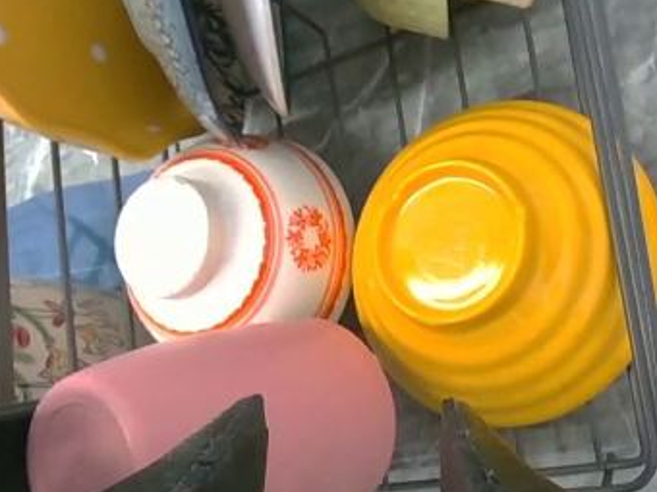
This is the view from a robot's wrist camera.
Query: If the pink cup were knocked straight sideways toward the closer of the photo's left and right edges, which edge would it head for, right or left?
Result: left
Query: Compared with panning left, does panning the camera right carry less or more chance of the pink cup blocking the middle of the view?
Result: less
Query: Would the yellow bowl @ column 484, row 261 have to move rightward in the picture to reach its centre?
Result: no
